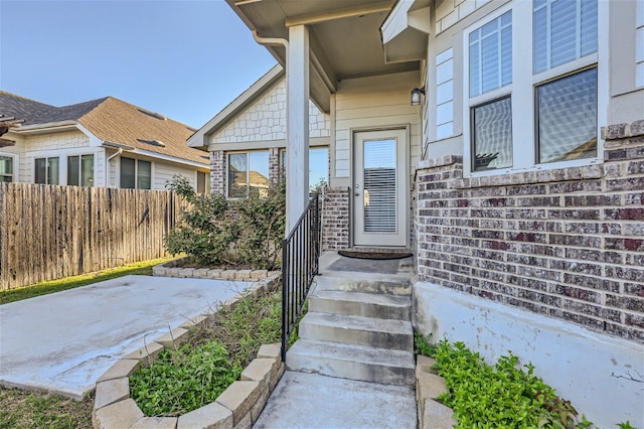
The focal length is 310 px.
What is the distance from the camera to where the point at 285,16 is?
366 cm

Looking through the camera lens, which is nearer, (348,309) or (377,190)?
(348,309)

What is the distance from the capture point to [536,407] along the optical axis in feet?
5.48

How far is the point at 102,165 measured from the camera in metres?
8.57

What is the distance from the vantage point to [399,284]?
3.03 m

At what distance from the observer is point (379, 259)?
4.44 m

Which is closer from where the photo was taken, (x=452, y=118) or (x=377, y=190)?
(x=452, y=118)

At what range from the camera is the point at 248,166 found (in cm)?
771

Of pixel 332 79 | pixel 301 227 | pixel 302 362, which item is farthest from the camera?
pixel 332 79

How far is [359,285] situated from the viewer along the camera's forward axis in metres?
3.15

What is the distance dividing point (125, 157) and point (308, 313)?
887cm

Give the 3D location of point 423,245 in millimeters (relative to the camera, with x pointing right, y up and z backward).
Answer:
(937, -284, -2859)

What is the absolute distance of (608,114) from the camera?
1.68 metres

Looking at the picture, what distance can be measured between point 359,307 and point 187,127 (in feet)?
49.1

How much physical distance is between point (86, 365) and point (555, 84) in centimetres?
391

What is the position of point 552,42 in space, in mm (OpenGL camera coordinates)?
(1458, 1083, -1948)

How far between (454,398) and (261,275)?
3.60 m

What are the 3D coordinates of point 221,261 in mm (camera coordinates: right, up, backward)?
(-1882, -880, -5801)

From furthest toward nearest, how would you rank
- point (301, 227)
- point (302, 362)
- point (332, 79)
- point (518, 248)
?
point (332, 79)
point (301, 227)
point (302, 362)
point (518, 248)

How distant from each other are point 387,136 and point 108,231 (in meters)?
6.29

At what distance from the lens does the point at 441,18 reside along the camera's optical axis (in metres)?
2.76

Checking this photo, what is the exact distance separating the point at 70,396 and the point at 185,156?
1052 centimetres
